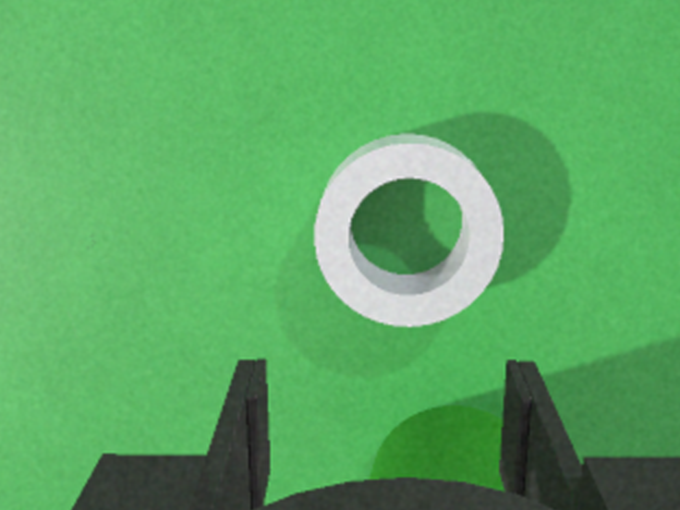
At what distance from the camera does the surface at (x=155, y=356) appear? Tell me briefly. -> The surface at (x=155, y=356) has a depth from the camera of 0.247 meters.
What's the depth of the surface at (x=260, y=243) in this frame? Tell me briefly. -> The camera sees the surface at (x=260, y=243) at a depth of 0.237 meters.
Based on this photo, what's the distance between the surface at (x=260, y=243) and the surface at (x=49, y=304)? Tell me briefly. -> Taking depth into account, the surface at (x=260, y=243) and the surface at (x=49, y=304) are 0.066 meters apart.
